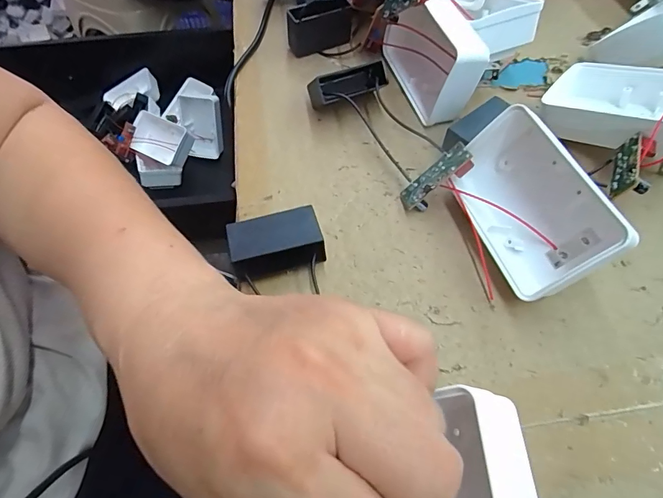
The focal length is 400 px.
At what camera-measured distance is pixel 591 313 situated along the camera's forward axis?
0.672 ft

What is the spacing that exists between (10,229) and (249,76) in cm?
18.8

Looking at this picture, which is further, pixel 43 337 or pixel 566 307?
pixel 43 337

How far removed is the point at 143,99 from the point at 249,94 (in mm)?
430

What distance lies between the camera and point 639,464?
0.171m

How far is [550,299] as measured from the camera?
0.679ft

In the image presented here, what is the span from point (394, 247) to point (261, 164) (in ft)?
0.335

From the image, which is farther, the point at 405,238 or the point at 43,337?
the point at 43,337

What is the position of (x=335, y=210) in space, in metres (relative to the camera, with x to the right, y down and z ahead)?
(0.002, -0.023, 0.239)

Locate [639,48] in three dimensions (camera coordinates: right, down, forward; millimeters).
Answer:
(202, -132, 262)

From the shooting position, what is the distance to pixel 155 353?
12.6 cm

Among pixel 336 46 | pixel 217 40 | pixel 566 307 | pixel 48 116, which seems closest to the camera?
pixel 566 307

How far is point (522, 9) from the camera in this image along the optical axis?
0.837 ft

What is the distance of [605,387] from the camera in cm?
18.6

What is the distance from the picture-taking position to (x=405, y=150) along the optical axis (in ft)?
0.873

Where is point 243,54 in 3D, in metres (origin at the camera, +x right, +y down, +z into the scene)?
(-0.070, -0.155, 0.318)

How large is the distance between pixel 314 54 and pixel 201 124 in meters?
0.340

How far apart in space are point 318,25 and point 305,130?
0.108m

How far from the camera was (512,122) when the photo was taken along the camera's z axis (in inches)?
8.38

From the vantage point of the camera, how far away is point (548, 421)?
0.590ft

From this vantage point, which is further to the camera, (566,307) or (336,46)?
(336,46)

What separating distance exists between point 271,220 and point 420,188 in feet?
0.291

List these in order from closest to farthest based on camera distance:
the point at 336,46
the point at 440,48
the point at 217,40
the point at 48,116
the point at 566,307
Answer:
the point at 566,307, the point at 48,116, the point at 440,48, the point at 336,46, the point at 217,40
